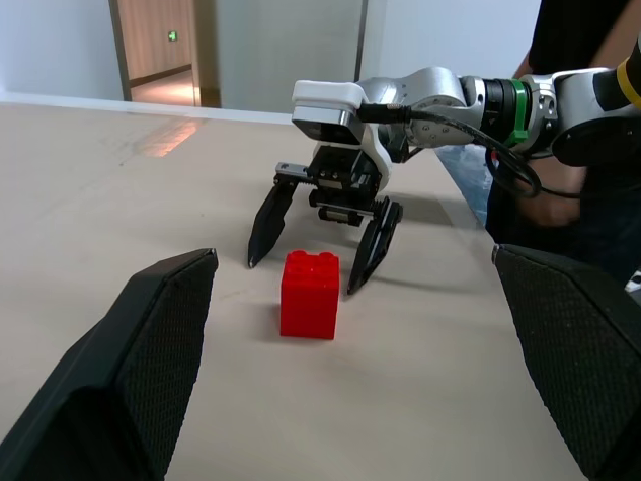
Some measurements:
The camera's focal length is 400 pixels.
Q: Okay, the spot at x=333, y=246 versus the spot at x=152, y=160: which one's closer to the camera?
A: The spot at x=333, y=246.
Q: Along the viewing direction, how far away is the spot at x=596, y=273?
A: 74 mm.
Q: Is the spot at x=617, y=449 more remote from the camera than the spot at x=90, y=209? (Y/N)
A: N.
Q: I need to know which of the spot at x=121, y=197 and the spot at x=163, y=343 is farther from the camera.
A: The spot at x=121, y=197.
